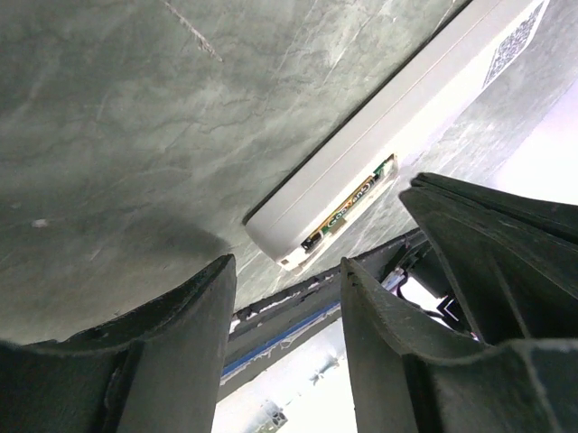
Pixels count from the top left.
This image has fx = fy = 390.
Input: Project the fingertip-to-QR label vector onto the approach axis: how long is it? Round it.
Output: Around 8 centimetres to go.
Input: How far sideways must you move the gripper to be aligned with the QR label? Round it.
Output: 9 centimetres right, more or less.
